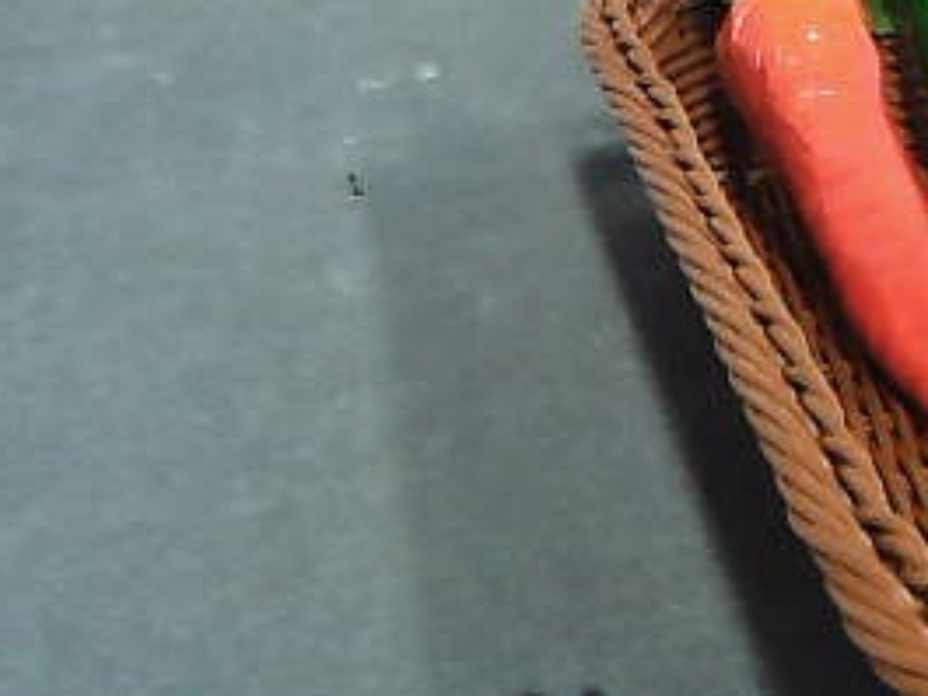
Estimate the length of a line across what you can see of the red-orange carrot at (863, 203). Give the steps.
Real span ≈ 2.9 cm
Endpoints: (806, 224), (925, 181)
Span in the image = sqrt((925 - 806)^2 + (224 - 181)^2) = 127 px
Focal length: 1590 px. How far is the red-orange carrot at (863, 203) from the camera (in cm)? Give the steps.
Depth = focal length * real span / span in the image = 1590 * 2.9 / 127 = 36.3 cm
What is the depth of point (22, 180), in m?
0.498
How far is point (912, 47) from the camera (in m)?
0.434
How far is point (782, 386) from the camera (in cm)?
26.4
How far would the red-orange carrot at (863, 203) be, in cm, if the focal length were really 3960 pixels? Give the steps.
Depth = focal length * real span / span in the image = 3960 * 2.9 / 127 = 90.4 cm
